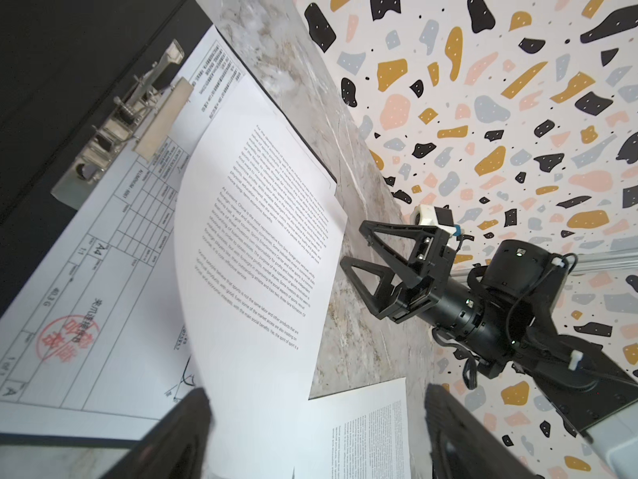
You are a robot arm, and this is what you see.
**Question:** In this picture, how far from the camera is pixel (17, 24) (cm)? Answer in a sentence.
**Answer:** From where the picture was taken, pixel (17, 24) is about 14.0cm away.

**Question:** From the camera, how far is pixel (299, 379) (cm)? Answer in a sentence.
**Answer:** Measured from the camera, pixel (299, 379) is 26.4cm away.

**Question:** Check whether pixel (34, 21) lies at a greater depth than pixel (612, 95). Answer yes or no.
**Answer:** no

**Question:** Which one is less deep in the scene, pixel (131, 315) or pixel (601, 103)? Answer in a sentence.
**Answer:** The nearer to the camera, of pixel (131, 315) and pixel (601, 103), is pixel (131, 315).

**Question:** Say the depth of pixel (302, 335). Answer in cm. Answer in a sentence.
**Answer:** From the lens, pixel (302, 335) is about 27.7cm away.

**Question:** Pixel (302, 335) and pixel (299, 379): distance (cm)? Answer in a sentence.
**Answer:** From pixel (302, 335) to pixel (299, 379) it is 4.0cm.

